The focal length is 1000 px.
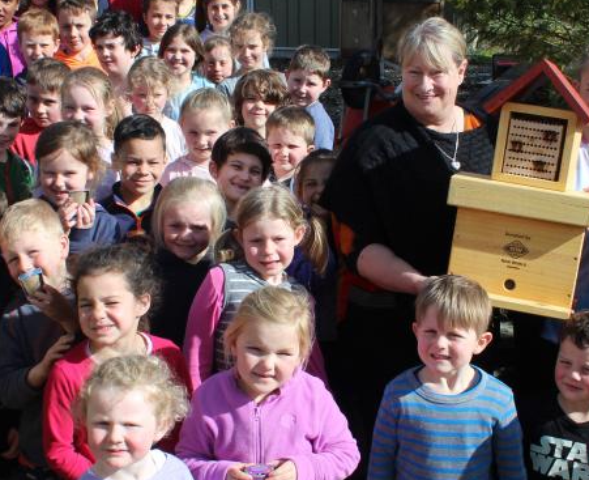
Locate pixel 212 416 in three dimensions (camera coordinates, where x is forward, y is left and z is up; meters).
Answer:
(3.16, 0.26, -0.55)

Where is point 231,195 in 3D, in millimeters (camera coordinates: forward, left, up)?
(4276, 269, 191)

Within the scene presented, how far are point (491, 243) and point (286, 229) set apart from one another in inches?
28.4

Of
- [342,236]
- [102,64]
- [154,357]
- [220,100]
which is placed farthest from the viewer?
[102,64]

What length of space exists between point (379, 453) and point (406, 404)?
0.19m

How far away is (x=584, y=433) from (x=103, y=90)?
2.91m

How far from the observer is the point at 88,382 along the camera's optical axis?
9.51ft

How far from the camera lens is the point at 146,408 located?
285cm

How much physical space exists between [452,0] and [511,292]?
5154mm

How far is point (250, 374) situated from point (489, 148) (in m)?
1.21

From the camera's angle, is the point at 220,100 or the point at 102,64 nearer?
the point at 220,100

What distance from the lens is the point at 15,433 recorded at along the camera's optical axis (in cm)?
378

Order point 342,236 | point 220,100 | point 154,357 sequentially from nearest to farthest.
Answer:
point 154,357
point 342,236
point 220,100

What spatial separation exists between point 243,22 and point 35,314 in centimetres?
320

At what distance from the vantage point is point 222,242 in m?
3.68

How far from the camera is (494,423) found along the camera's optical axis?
3.18 metres

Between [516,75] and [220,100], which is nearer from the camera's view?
[516,75]

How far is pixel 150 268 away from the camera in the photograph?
351 cm

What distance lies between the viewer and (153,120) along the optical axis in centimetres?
450

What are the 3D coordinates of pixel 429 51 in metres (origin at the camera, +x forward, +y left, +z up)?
(3.36, -0.46, 0.64)

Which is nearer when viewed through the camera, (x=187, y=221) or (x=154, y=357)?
(x=154, y=357)

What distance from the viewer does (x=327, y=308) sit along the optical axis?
3.90m

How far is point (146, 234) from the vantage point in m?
4.07
